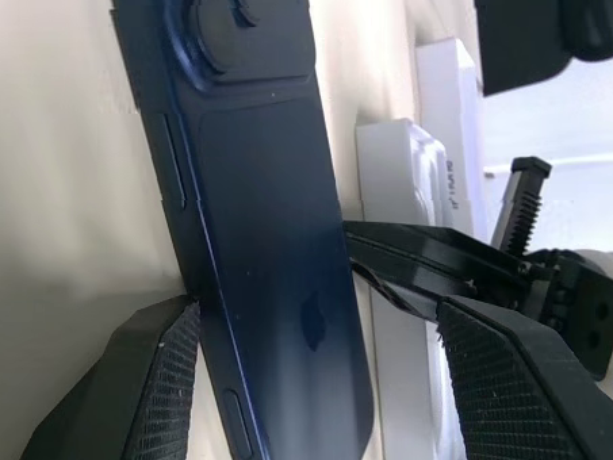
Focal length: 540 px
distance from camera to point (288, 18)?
Roughly 5.1 in.

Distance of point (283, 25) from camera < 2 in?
no

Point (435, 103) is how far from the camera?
It's 12.9 in away.

